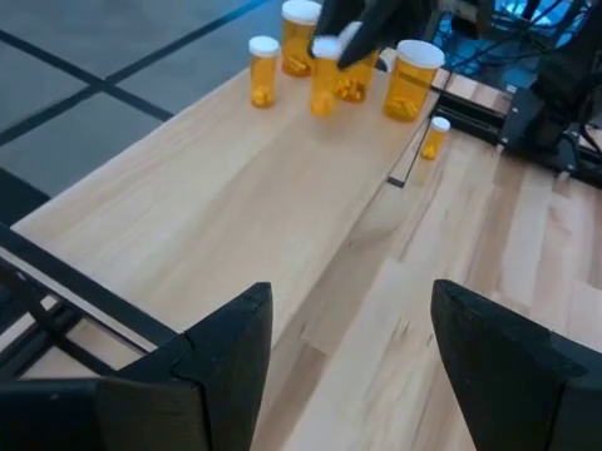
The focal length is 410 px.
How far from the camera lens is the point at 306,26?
16.05 inches

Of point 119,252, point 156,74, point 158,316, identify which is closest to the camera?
point 158,316

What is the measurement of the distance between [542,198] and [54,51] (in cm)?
250.2

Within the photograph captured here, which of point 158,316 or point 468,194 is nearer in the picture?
point 158,316

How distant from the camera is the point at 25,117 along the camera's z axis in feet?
6.09

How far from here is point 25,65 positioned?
2101mm

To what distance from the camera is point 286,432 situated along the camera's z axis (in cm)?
35.1

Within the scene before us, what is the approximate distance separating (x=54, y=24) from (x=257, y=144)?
2691 mm

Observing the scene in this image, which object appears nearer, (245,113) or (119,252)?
(119,252)

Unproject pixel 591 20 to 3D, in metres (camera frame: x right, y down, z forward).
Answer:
(0.385, -0.272, 0.522)

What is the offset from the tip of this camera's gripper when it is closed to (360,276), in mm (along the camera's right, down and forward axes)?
(55, 39, 360)

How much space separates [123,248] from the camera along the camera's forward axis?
27.9cm

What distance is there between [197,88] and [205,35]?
57.6 centimetres

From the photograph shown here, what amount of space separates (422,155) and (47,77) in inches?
84.25

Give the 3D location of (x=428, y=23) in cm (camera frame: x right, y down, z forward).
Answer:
(10.3, -16.4, 32.5)

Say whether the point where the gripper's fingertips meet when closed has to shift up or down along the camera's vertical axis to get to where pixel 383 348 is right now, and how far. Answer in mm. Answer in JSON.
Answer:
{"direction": "down", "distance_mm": 107}

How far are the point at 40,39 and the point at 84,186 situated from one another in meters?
2.55

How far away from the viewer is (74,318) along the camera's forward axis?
0.39 metres

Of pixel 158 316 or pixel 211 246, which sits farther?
pixel 211 246

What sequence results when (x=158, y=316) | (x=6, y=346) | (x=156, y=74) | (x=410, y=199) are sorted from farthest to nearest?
1. (x=156, y=74)
2. (x=410, y=199)
3. (x=6, y=346)
4. (x=158, y=316)

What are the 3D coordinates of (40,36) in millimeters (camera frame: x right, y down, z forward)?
(-1441, -1045, 2288)

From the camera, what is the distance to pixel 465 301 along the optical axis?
8.8cm

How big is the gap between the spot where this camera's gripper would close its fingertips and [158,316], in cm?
17.8

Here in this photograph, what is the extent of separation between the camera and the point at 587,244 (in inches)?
21.53

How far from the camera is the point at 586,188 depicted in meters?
0.63

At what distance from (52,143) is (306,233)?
6.036 feet

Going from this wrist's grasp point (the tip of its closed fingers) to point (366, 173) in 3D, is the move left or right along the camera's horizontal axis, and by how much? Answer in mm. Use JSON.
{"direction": "right", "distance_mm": 45}
